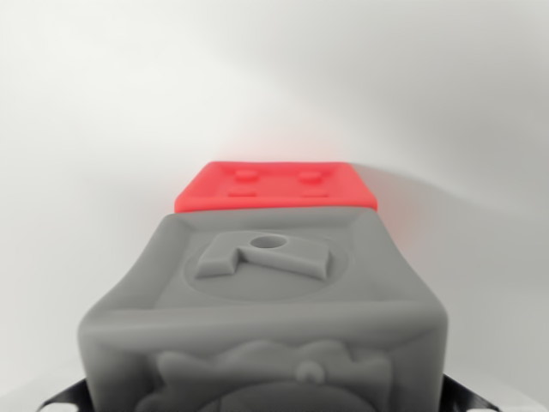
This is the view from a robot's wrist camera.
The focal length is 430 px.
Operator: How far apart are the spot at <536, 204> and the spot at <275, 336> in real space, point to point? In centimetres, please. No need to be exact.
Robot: Estimated: 14 centimetres.
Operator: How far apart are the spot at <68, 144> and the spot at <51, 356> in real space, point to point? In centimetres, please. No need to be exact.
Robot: Estimated: 9 centimetres.
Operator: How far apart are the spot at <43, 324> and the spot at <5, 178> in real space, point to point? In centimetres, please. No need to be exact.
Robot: Estimated: 6 centimetres.
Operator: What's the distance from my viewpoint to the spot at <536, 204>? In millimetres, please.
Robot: Maybe 170 millimetres.
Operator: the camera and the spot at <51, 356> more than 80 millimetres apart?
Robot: yes
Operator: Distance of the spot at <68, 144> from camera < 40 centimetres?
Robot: yes
